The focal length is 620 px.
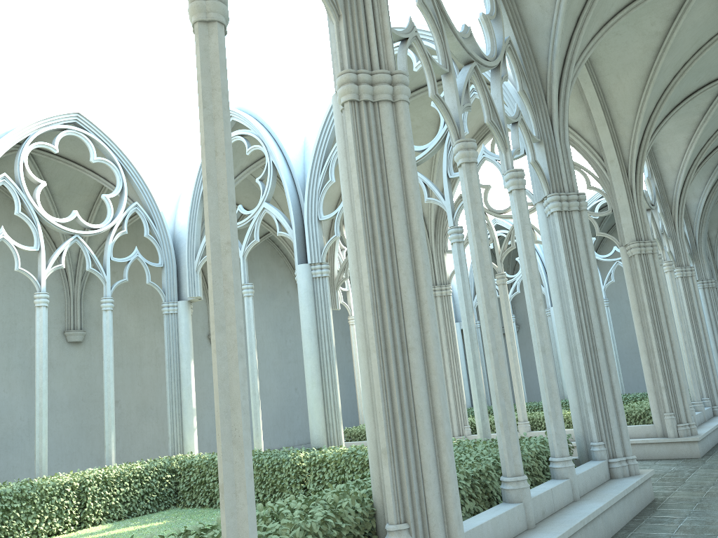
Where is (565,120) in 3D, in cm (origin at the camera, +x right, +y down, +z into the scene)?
(291, -210, 875)

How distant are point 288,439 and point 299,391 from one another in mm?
1747

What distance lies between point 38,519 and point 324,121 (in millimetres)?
7921

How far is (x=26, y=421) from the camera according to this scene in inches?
569

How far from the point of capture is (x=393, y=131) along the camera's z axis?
4703 mm

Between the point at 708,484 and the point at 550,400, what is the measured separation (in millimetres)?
3598

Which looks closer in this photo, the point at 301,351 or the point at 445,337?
the point at 445,337

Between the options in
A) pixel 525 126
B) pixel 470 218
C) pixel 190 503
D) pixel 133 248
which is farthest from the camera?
pixel 133 248

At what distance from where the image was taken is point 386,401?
4.24m

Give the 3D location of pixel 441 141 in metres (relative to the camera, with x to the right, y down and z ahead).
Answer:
(1.30, -2.02, 9.82)

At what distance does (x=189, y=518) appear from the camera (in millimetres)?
9829

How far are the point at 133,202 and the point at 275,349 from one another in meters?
9.10

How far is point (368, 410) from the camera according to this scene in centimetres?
453

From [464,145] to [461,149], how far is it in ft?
0.16

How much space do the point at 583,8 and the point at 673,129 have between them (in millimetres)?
7927

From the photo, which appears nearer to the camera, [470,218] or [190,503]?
[470,218]

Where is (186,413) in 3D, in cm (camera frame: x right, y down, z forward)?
(-353, 297, 1275)

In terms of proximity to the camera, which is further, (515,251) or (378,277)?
(515,251)

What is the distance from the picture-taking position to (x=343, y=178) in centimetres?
490

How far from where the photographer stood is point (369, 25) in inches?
195

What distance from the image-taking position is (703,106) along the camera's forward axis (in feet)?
47.9

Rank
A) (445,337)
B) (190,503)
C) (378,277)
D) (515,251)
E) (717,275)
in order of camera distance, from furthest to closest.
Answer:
1. (515,251)
2. (717,275)
3. (445,337)
4. (190,503)
5. (378,277)

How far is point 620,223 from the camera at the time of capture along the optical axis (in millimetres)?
12461
